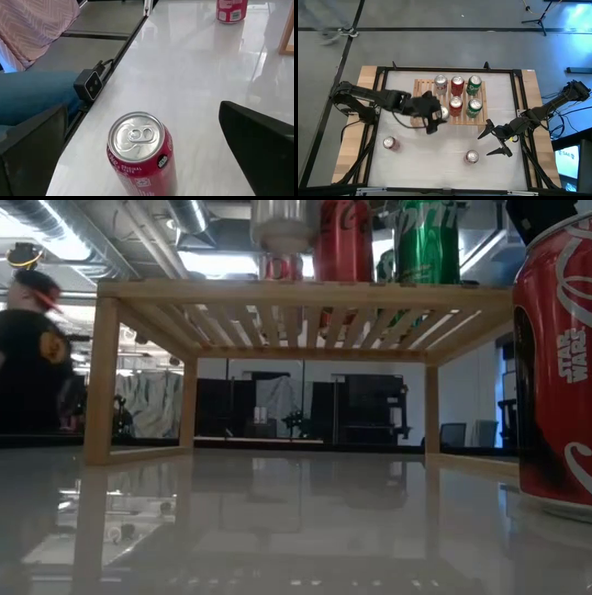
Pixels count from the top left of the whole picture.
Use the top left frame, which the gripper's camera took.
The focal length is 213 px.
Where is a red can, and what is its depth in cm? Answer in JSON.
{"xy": [139, 153], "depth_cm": 18.8}
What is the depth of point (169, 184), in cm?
22.4
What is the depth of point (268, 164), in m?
0.077
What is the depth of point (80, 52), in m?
2.023
